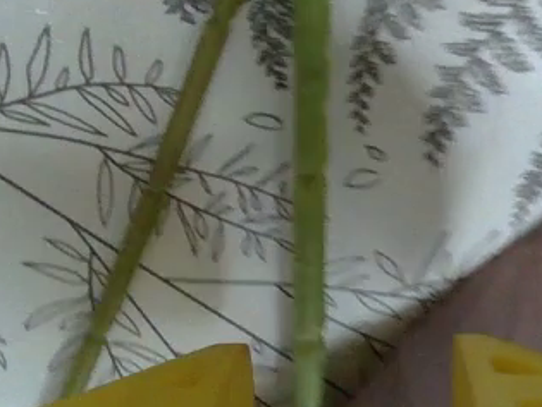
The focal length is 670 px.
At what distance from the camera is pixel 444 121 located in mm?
93

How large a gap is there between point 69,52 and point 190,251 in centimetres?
3.3

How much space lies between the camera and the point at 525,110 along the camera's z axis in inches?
3.67

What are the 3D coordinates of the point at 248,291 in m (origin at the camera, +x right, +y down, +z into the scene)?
(-0.003, 0.013, 0.105)

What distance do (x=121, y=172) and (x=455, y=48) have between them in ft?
0.160

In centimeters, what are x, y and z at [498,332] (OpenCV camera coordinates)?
(3.7, 2.1, 10.8)

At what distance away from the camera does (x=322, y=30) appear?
0.281 feet

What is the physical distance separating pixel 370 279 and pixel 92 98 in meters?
0.049

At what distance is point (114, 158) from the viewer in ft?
0.304

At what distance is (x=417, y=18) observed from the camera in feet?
0.282

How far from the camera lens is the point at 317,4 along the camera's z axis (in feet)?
0.275

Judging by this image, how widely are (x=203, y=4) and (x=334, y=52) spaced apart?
1.8 centimetres

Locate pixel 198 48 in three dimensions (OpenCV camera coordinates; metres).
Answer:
(-0.009, -0.020, 0.086)

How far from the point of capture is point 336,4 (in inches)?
3.32

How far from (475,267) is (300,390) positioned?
0.115ft

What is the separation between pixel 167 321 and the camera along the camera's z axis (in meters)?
0.106

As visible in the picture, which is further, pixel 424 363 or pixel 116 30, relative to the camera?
pixel 424 363

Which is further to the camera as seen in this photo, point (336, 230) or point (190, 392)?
point (336, 230)

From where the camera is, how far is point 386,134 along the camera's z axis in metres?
0.094
